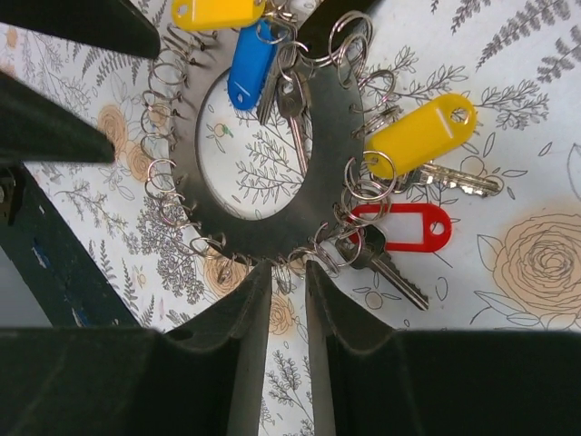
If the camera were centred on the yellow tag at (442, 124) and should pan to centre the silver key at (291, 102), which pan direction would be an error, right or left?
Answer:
right
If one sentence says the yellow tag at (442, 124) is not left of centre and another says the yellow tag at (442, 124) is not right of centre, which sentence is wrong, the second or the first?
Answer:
the second
